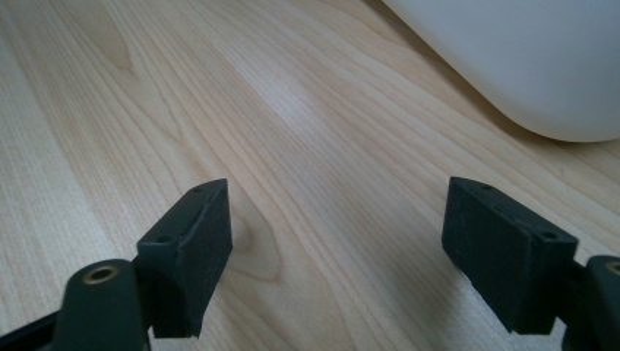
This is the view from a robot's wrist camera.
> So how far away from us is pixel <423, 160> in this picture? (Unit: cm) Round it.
12 centimetres
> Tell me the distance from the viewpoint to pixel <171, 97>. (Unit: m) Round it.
0.14 metres
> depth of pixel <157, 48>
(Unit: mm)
152 millimetres
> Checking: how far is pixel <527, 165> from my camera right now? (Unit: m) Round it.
0.12 metres
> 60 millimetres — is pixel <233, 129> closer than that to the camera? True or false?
false
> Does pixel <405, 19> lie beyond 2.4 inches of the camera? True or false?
true
